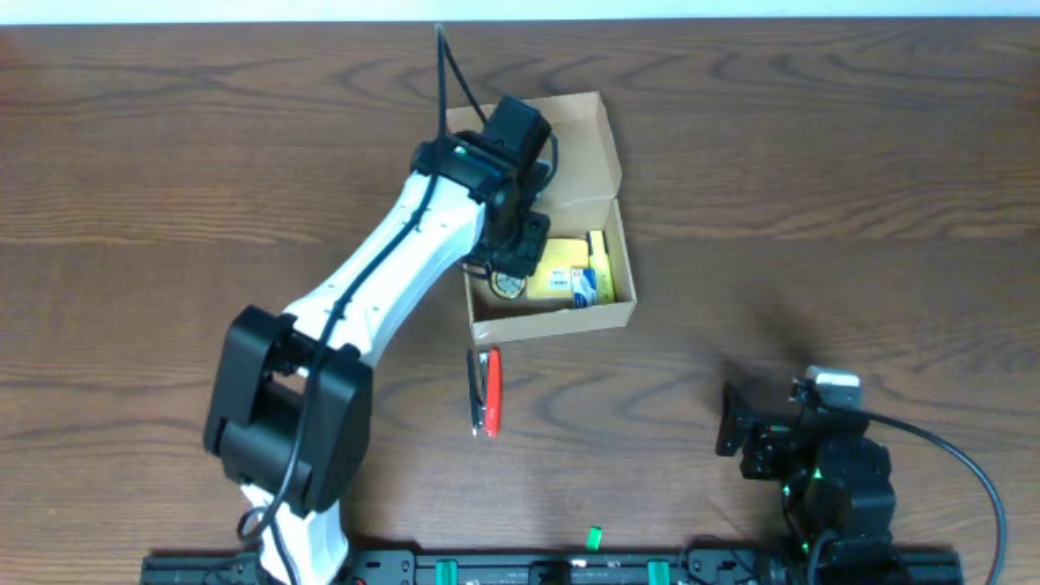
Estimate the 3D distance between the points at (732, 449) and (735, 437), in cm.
2.5
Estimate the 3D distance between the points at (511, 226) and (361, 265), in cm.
22.9
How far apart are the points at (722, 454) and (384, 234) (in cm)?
43.6
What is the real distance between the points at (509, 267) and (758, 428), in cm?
29.0
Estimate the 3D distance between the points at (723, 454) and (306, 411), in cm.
46.9
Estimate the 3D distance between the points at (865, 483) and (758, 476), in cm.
16.6
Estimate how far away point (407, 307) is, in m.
0.537
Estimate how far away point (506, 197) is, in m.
0.598
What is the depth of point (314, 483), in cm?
47.1
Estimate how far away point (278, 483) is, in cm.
48.2
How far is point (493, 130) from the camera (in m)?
0.656
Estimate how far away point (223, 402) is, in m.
0.474
